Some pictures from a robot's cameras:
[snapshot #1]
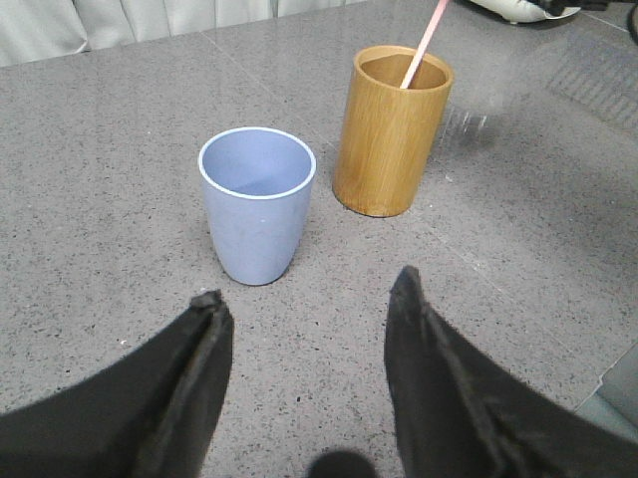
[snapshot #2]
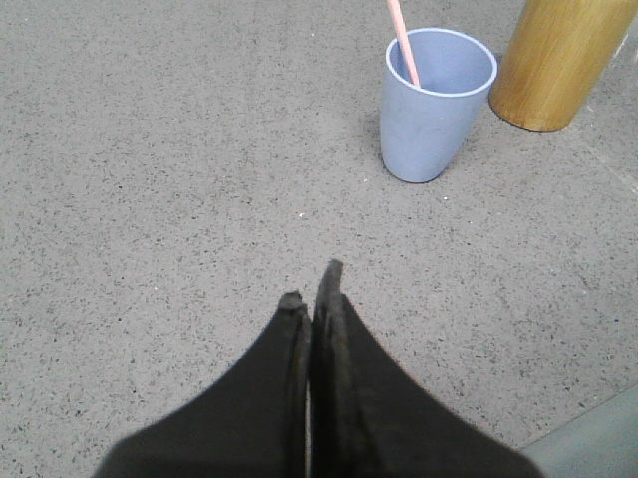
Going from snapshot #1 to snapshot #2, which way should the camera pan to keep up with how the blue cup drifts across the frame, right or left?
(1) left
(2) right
2
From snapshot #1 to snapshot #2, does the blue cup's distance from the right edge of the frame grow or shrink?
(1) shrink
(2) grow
1
